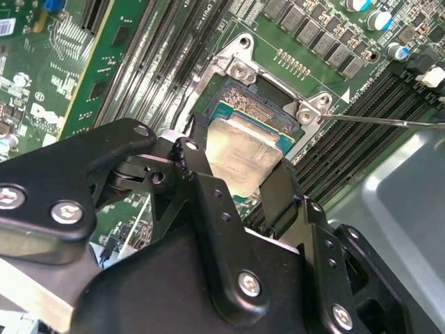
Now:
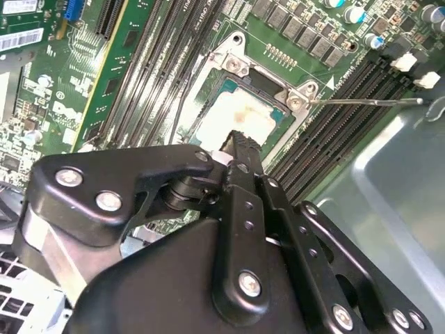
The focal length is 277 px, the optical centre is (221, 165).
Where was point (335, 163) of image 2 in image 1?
[345, 183]
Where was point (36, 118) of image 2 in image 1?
[11, 121]
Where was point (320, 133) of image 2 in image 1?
[331, 149]
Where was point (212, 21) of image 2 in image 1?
[217, 20]
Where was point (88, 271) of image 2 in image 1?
on the gripper
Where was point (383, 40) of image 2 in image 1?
[408, 51]
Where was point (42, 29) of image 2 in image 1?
[13, 20]
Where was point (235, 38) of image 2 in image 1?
[242, 41]
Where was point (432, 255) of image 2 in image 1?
out of view
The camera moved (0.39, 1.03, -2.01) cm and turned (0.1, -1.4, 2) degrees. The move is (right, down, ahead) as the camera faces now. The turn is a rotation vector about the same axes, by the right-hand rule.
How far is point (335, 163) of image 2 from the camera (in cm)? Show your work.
Match in image 1: (345, 183)
Lens distortion: small
With the camera's turn undone = (345, 183) rotated by (-0.1, 1.4, -2) degrees = (354, 179)
Parallax in x = 354 - 335 = 19 px
Pixels from centre = 354 - 221 = 133 px
Depth = (focal length * move right - pixels from centre * move ahead) / parallax = (277 * 0.39 - 133 * (-2.01)) / 19 = (108.03 - (-267.33)) / 19 = 375.36 / 19 = 19.8 cm
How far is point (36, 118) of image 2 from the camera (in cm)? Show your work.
Match in image 1: (11, 121)
Lens distortion: small
With the camera's turn undone = (11, 121) rotated by (-0.1, 1.4, -2) degrees = (20, 129)
Parallax in x = 20 - 36 = -16 px
Pixels from centre = 20 - 221 = -201 px
Depth = (focal length * move right - pixels from centre * move ahead) / parallax = (277 * 0.39 - (-201) * (-2.01)) / (-16) = (108.03 - 404.01) / (-16) = -295.98 / (-16) = 18.5 cm
